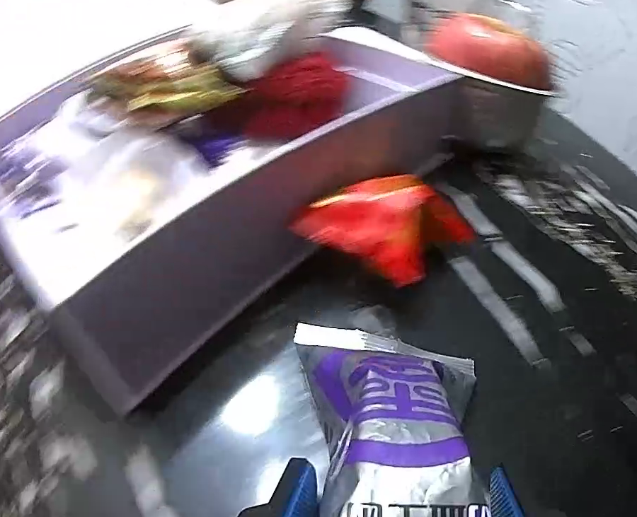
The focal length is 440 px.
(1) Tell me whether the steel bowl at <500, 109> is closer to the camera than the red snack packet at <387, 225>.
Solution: no
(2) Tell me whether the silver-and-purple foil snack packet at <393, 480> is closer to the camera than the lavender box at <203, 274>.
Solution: yes
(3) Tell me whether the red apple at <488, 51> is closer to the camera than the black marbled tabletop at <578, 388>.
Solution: no
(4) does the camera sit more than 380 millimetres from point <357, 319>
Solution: no
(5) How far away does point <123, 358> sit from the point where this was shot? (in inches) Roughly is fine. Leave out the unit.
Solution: 5
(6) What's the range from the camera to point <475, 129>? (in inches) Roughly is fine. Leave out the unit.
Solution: 10
